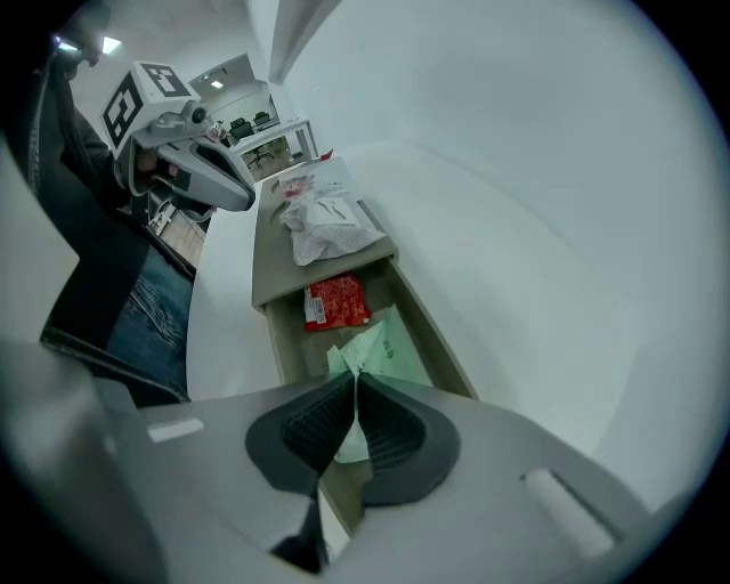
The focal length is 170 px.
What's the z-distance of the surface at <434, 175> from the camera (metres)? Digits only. 0.298
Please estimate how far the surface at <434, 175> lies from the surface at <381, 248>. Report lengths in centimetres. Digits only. 29.8
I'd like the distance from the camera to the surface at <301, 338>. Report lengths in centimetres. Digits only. 15.6
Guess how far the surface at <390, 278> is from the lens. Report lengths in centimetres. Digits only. 15.0
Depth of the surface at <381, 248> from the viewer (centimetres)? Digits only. 12.5
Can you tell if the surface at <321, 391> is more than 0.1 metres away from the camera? no
